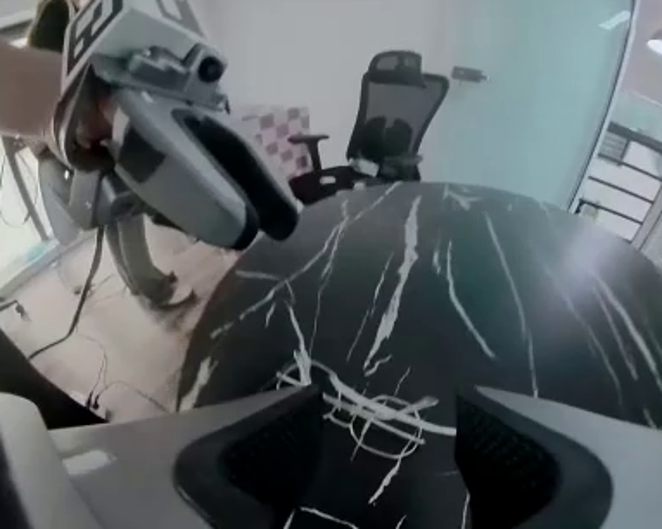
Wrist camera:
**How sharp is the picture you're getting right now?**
It's rather soft and low in detail, though the main shapes are still easy to make out.

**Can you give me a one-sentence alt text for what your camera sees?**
A wrist-camera view of gripper jaws over a dark, white-veined table in an office, with another gripper device held up on the left.

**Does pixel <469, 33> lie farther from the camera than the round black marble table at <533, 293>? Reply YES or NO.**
YES

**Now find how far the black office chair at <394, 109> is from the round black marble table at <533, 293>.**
1316mm

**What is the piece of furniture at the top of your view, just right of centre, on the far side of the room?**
A black mesh-backed office chair

